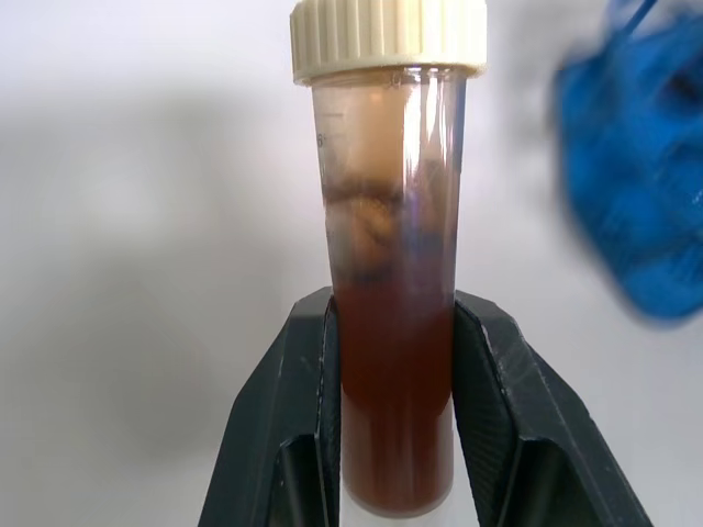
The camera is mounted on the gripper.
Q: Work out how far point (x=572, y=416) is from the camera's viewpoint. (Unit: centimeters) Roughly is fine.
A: 6 centimetres.
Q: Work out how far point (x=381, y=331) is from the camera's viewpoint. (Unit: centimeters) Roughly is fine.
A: 8 centimetres.
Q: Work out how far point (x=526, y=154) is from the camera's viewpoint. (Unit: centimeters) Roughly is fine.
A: 19 centimetres.
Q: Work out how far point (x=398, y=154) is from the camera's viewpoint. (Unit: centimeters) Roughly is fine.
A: 7 centimetres.
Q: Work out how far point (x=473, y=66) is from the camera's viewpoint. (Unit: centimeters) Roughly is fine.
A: 7 centimetres.
